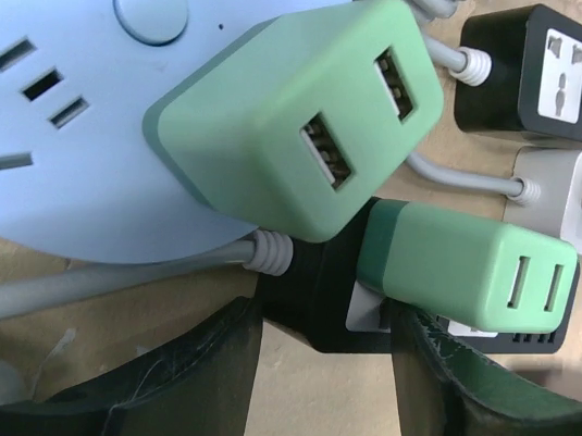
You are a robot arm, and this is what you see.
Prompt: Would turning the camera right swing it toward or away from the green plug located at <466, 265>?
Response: toward

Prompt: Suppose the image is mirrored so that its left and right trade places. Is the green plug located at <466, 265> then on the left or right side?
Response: left

